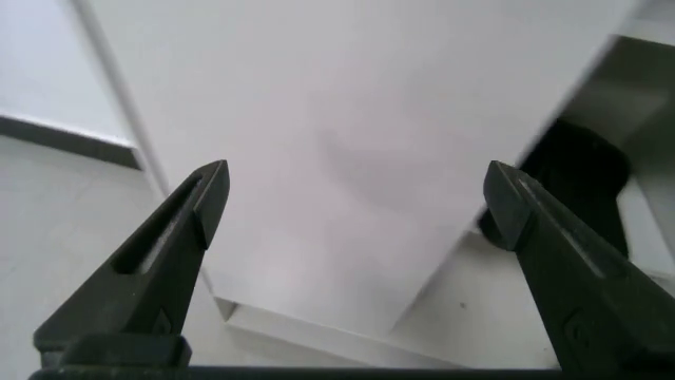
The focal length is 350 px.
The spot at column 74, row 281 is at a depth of 58.5 centimeters.
